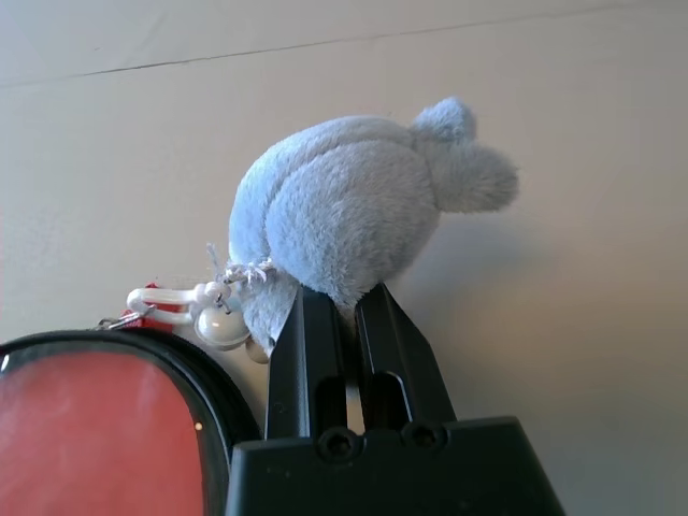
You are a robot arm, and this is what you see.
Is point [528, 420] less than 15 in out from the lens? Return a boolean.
true
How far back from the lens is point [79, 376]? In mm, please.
~178 mm
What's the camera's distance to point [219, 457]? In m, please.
~0.15 m
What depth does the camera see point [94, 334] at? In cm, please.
~19 cm
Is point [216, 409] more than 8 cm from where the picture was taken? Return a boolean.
true
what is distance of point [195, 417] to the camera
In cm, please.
~16 cm
